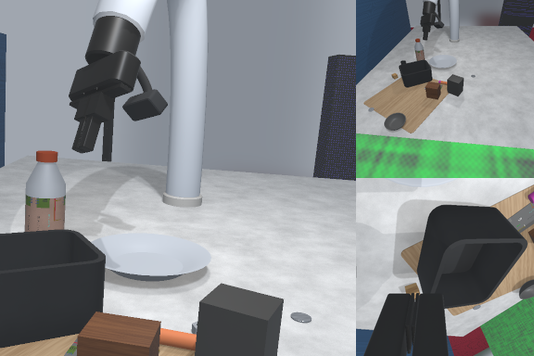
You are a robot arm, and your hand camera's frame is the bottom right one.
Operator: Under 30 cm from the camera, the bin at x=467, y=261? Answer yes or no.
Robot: No
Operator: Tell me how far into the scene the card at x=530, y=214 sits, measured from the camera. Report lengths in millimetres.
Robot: 324 mm.
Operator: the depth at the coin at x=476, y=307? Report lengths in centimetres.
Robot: It's roughly 55.1 cm from the lens.
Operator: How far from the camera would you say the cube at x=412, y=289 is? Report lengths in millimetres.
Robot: Estimated at 364 mm.
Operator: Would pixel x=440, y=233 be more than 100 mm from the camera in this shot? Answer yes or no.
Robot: Yes
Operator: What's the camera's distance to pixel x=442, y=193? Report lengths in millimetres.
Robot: That's 242 mm.
